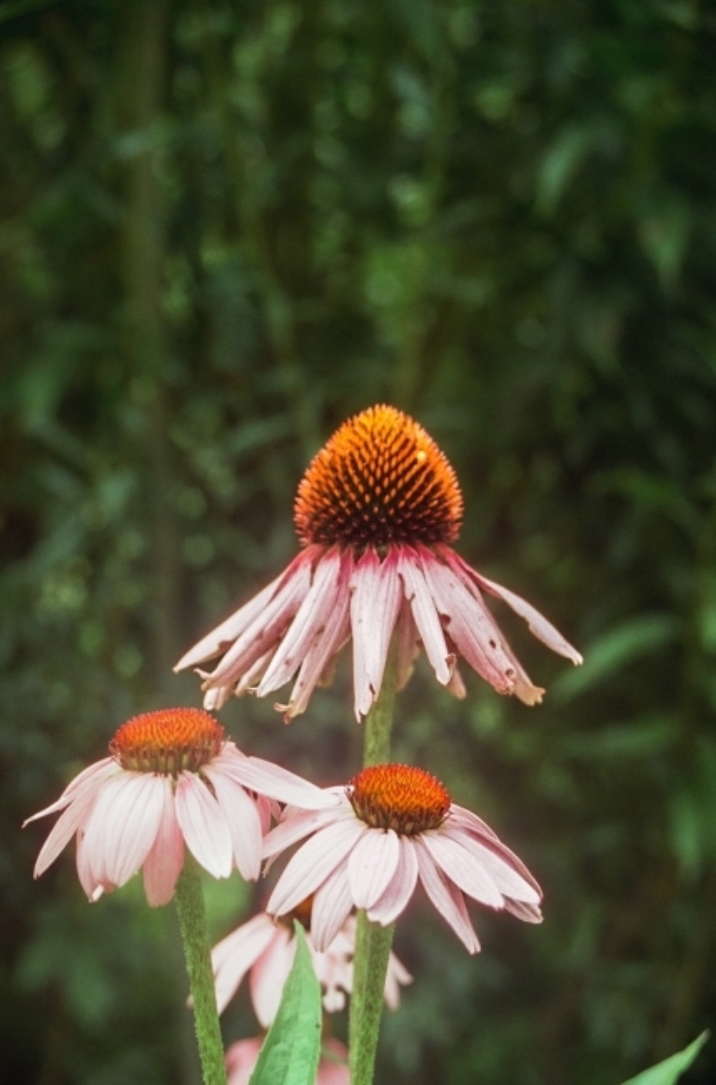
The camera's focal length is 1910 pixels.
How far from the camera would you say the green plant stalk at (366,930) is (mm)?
roughly 371 mm
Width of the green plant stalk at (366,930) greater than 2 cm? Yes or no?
no
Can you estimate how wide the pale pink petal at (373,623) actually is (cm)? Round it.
roughly 1 cm
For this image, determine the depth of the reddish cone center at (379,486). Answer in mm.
roughly 427 mm
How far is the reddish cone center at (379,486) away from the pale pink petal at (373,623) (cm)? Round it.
roughly 5 cm
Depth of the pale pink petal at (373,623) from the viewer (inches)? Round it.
roughly 15 in
